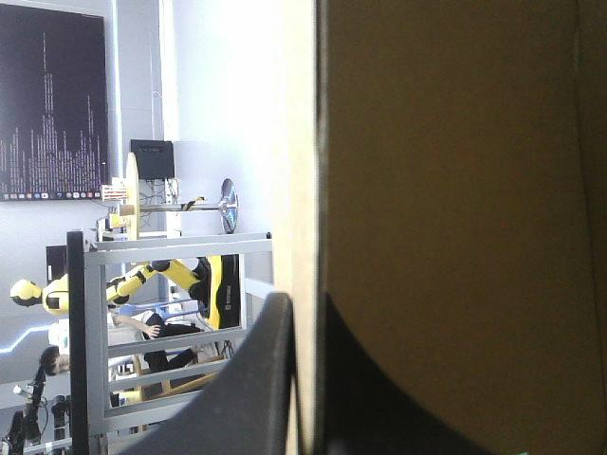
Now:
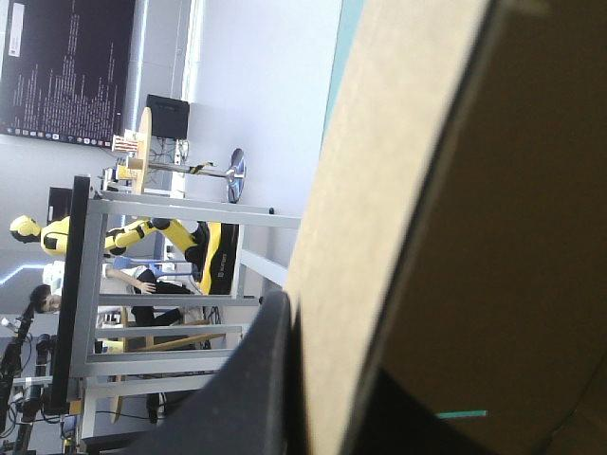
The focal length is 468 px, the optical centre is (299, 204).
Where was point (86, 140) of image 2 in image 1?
[76, 194]
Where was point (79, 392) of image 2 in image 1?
[101, 450]
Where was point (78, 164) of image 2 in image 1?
[70, 219]
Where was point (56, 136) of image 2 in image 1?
[45, 195]
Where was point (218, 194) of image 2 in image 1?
[214, 227]
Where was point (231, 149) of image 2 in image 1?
[220, 180]
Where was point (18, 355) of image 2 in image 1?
[35, 421]
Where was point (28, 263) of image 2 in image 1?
[34, 327]
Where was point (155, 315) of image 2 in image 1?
[168, 358]
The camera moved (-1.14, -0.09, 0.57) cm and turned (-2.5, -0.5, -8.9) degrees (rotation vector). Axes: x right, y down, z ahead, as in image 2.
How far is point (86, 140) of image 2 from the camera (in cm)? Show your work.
Match in image 1: (76, 194)
Lens distortion: small
With the camera's turn undone = (76, 194) rotated by (2.5, 0.5, 8.9) degrees = (86, 140)
Shift in x = 86 - 86 = 0 px, too small to triangulate
Depth by eye: about 507.2 cm
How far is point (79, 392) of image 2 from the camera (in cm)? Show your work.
Match in image 1: (101, 450)
Lens distortion: small
With the camera's turn undone = (101, 450) rotated by (2.5, 0.5, 8.9) degrees = (76, 392)
Shift in x = 76 - 79 = -3 px, too small to triangulate
Depth by eye: about 180.5 cm
